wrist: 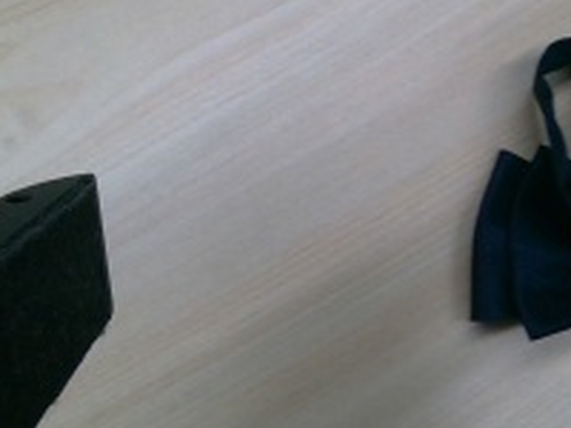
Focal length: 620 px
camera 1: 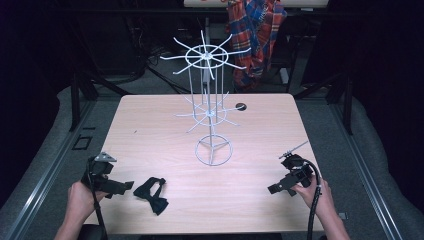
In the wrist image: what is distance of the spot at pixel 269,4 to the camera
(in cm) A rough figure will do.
The depth is 19 cm.
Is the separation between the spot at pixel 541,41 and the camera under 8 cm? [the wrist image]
No
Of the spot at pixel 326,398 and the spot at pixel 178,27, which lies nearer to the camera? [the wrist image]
The closer one is the spot at pixel 326,398.
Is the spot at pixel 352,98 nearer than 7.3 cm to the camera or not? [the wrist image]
No
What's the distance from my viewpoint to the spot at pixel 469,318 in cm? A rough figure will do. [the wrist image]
Maybe 16 cm.
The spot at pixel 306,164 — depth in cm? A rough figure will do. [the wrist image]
It's about 18 cm away.
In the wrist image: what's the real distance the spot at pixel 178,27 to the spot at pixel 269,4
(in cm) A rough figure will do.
3 cm
